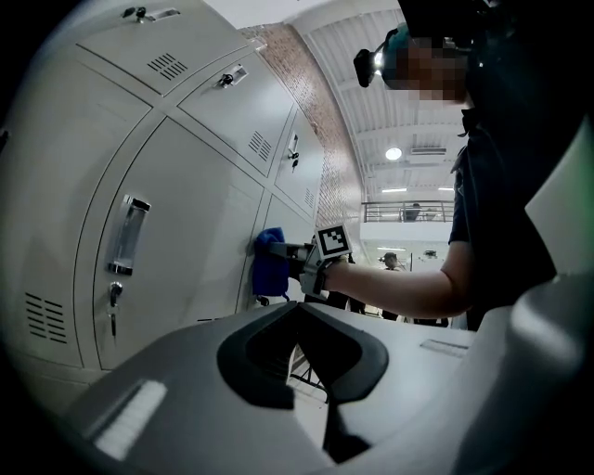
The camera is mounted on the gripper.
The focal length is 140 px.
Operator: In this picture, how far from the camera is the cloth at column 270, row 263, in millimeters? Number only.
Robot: 329
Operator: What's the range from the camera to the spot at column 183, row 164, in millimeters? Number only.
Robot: 180
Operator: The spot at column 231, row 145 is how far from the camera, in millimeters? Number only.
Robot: 255
